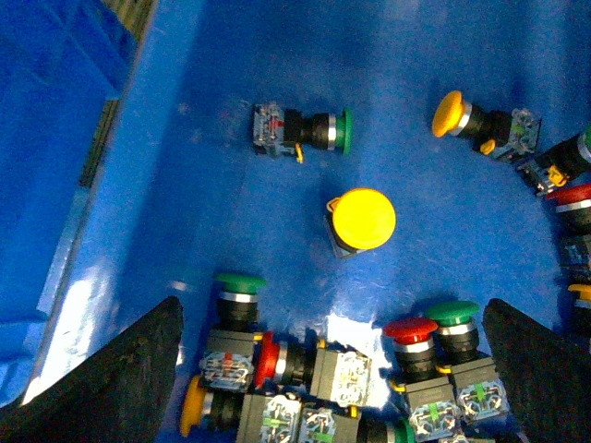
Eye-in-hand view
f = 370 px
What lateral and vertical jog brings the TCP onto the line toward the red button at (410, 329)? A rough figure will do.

Right 67 millimeters; down 107 millimeters.

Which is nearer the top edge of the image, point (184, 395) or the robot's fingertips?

The robot's fingertips.

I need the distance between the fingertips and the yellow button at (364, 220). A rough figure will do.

115 millimeters.

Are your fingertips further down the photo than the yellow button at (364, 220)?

Yes.

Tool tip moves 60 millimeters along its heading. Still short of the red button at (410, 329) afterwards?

Yes.

